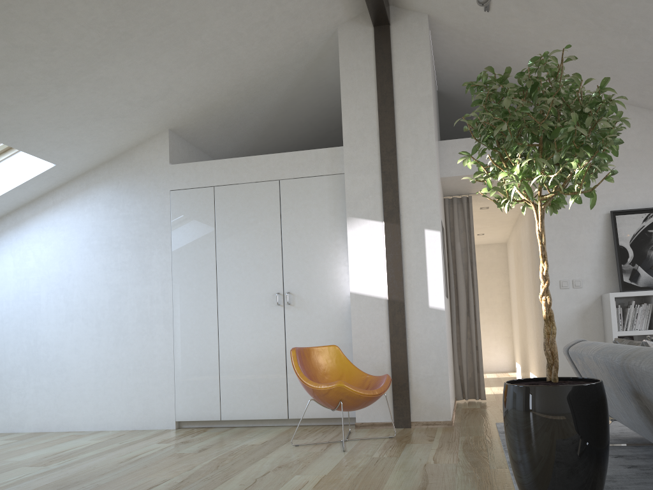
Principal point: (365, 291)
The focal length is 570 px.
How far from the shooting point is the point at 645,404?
2392 mm

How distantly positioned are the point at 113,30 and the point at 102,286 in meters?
2.43

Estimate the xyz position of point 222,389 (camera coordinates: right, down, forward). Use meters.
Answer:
(-1.31, 0.89, 5.18)

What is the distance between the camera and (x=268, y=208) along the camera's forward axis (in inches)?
205

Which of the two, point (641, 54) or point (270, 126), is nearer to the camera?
point (641, 54)

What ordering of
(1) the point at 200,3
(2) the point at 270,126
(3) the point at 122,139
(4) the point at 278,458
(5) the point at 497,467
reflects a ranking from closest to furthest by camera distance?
(5) the point at 497,467 < (4) the point at 278,458 < (1) the point at 200,3 < (3) the point at 122,139 < (2) the point at 270,126

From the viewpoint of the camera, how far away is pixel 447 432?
4.42 m

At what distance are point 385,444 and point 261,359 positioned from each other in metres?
1.60

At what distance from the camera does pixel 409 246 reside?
481 cm

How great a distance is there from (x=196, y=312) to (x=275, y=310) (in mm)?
777

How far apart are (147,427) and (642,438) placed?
13.7ft

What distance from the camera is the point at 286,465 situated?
3.55 m

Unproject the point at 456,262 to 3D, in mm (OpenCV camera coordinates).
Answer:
(1009, -328, 6306)

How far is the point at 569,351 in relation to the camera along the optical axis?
12.2 feet

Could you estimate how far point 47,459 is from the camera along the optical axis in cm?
413

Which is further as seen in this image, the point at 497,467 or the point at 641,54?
the point at 641,54

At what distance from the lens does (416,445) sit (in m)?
3.97

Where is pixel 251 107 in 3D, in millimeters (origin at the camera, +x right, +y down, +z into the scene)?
(-1152, -1861, 5712)

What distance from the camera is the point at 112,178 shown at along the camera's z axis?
5.51 meters

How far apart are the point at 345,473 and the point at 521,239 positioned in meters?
5.18

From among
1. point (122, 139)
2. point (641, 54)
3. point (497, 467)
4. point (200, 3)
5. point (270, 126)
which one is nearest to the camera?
point (497, 467)

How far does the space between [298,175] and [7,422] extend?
3724 millimetres

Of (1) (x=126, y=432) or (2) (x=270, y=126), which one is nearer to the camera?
(1) (x=126, y=432)
